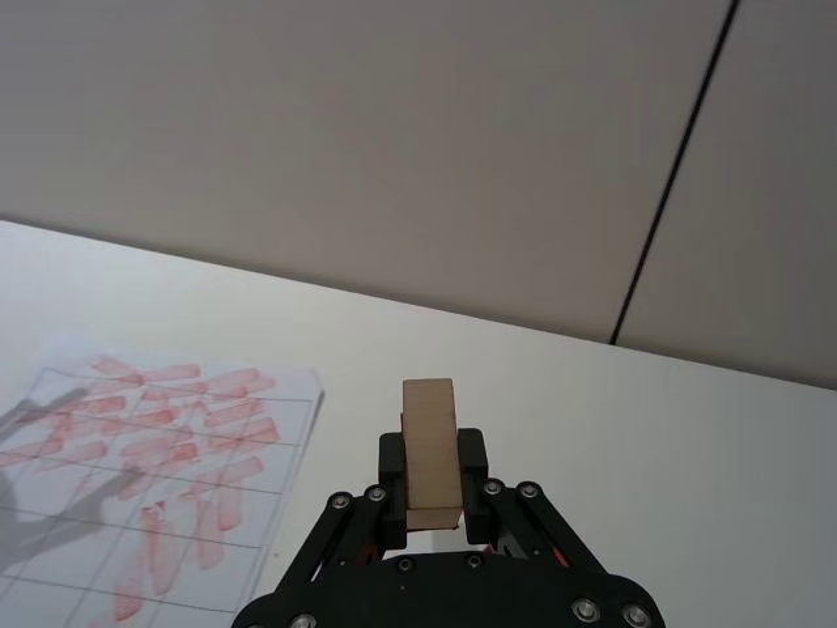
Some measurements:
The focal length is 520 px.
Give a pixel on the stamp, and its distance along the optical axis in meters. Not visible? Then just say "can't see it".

(428,427), 0.168 m

